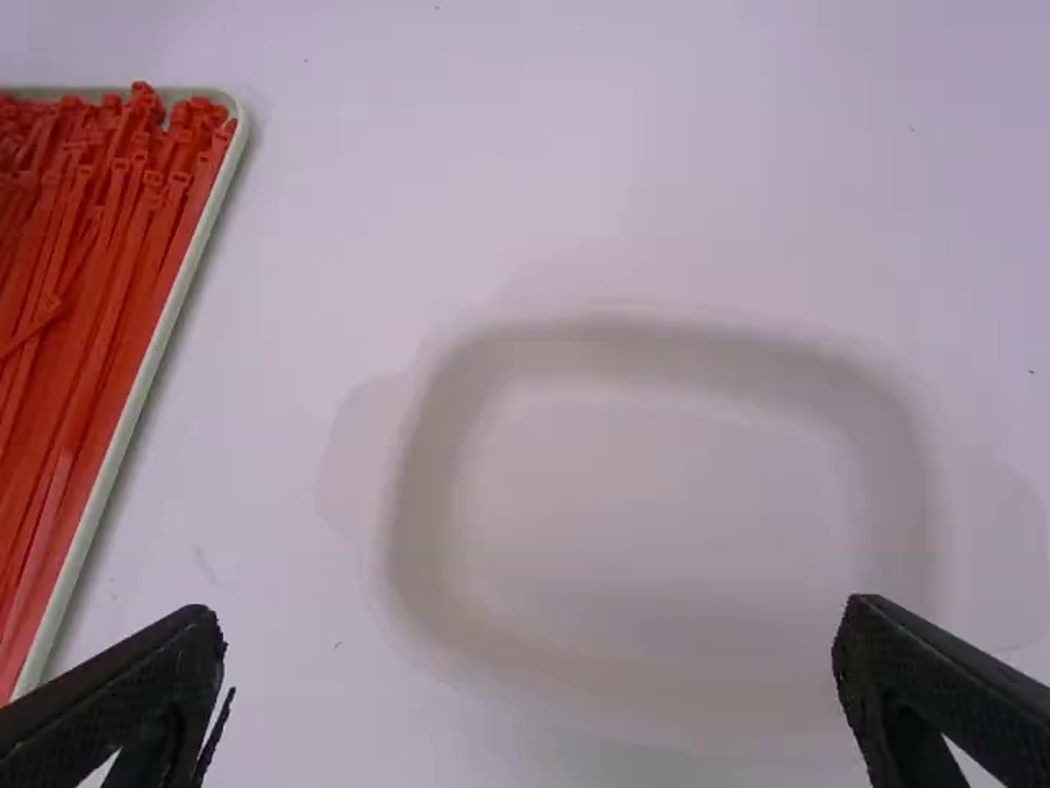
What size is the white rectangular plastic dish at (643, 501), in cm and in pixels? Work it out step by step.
Real span ≈ 18.7 cm
Edge pixels: (392, 478), (942, 580)
Span in pixels = √((942 - 392)² + (580 - 478)²) = 559 px
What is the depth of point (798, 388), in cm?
24.9
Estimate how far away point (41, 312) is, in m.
0.320
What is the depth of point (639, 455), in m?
0.262
